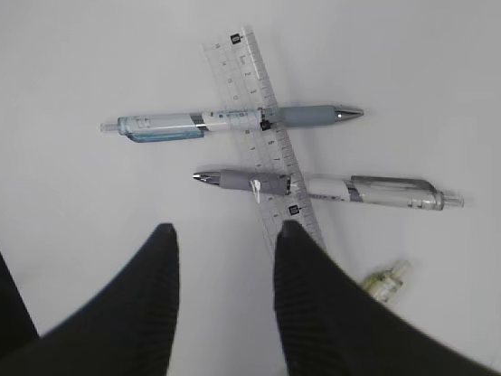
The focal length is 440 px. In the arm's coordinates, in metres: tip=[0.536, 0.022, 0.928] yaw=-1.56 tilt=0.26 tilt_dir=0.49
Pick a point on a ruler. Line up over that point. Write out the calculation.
Ruler: at (267, 155)
Going straight down, the gripper lands at: (247, 140)
Gap right in the image: about 0.011 m
Gap up in the image: about -0.008 m
Image right, in the arm's axes = (cos(yaw), sin(yaw)) = (cos(-1.56), sin(-1.56)) = (0.011, -1.000)
Image up, in the arm's axes = (-sin(yaw), cos(yaw)) = (1.000, 0.011)
Move = gap right * image right + gap up * image up = 0.011 * (0.011, -1.000) + (-0.008) * (1.000, 0.011) = (-0.008, -0.011) m
New position = tip + move = (0.536, 0.022) + (-0.008, -0.011) = (0.528, 0.011) m
Length of the move = sqrt((-0.008)^2 + (-0.011)^2) = 0.014 m
Already lined up (within 0.02 m)? 0.014 < 0.02, so yes
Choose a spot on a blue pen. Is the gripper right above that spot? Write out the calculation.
Blue pen: at (164, 126)
Going straight down, the gripper lands at: (247, 140)
Gap right in the image: about -0.048 m
Gap up in the image: about 0.008 m
Image right, in the arm's axes = (cos(yaw), sin(yaw)) = (cos(-1.56), sin(-1.56)) = (0.011, -1.000)
Image up, in the arm's axes = (-sin(yaw), cos(yaw)) = (1.000, 0.011)
Move = gap right * image right + gap up * image up = -0.048 * (0.011, -1.000) + 0.008 * (1.000, 0.011) = (0.007, 0.048) m
New position = tip + move = (0.536, 0.022) + (0.007, 0.048) = (0.543, 0.070) m
Length of the move = sqrt(0.007^2 + 0.048^2) = 0.049 m
Lined up (within 0.02 m)? 0.049 >= 0.02, so no
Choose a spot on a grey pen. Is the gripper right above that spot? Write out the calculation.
Grey pen: at (335, 188)
Going straight down, the gripper lands at: (247, 140)
Gap right in the image: about 0.050 m
Gap up in the image: about -0.027 m
Image right, in the arm's axes = (cos(yaw), sin(yaw)) = (cos(-1.56), sin(-1.56)) = (0.011, -1.000)
Image up, in the arm's axes = (-sin(yaw), cos(yaw)) = (1.000, 0.011)
Move = gap right * image right + gap up * image up = 0.050 * (0.011, -1.000) + (-0.027) * (1.000, 0.011) = (-0.026, -0.050) m
New position = tip + move = (0.536, 0.022) + (-0.026, -0.050) = (0.510, -0.028) m
Length of the move = sqrt((-0.026)^2 + (-0.050)^2) = 0.056 m
Lined up (within 0.02 m)? 0.056 >= 0.02, so no
